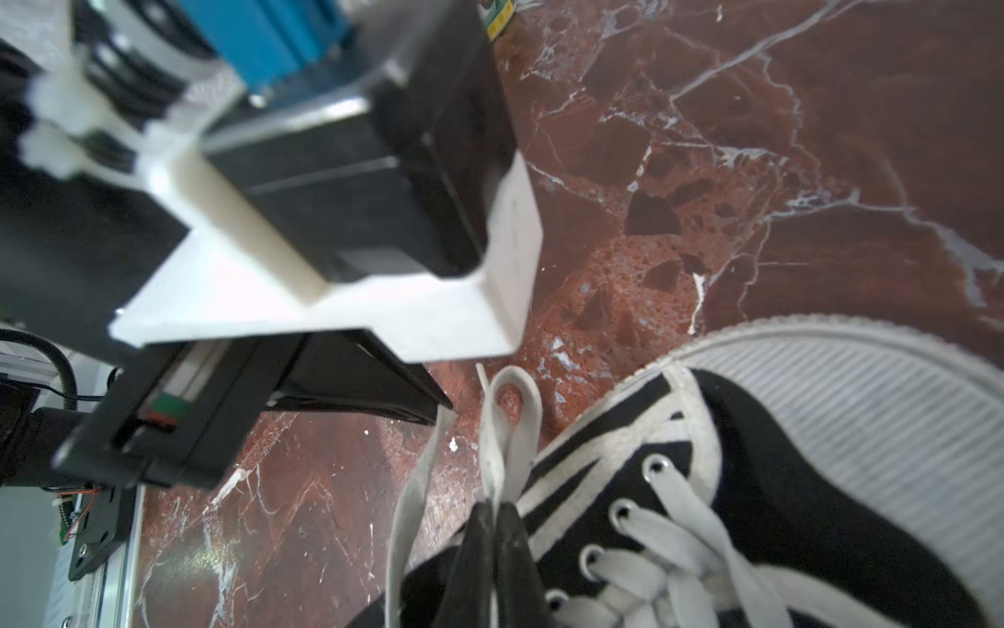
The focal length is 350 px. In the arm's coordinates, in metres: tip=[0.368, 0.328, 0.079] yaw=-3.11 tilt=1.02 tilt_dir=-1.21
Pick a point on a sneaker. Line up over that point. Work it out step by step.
Sneaker: pixel (775, 482)
Where the gripper would land: (561, 514)
Error right in the image ≈ 0.071 m
Error up in the image ≈ 0.007 m
Image right, in the arm's axes = (cos(yaw), sin(yaw)) = (cos(-3.11), sin(-3.11)) = (-1.000, -0.032)
Image up, in the arm's axes = (-sin(yaw), cos(yaw)) = (0.032, -1.000)
Move = error right × image right + error up × image up = 0.071 × (-1.000, -0.032) + 0.007 × (0.032, -1.000) = (-0.071, -0.009) m
New position = tip + move = (0.368, 0.328) + (-0.071, -0.009) = (0.297, 0.319) m
Distance to move = √((-0.071)² + (-0.009)²) = 0.072 m
Lined up before moving (within 0.02 m)? 0.072 ≥ 0.02, so no
